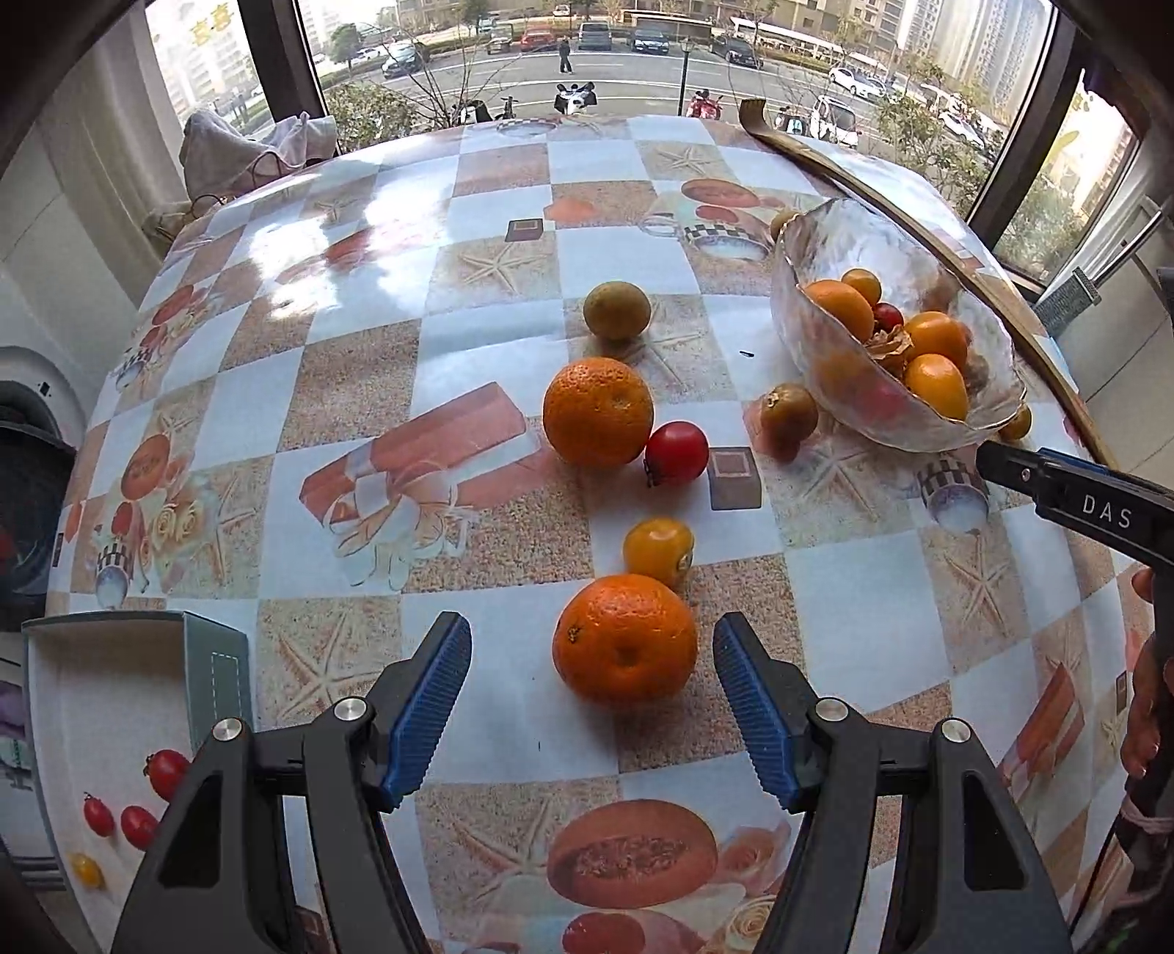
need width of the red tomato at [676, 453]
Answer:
2.2 centimetres
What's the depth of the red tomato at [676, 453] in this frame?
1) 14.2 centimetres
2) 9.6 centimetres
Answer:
1
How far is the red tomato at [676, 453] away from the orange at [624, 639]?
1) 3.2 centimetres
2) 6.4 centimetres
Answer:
2
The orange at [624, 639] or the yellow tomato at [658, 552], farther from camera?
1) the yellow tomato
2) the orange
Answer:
1
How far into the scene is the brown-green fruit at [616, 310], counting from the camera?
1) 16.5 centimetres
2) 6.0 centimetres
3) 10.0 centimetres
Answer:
1
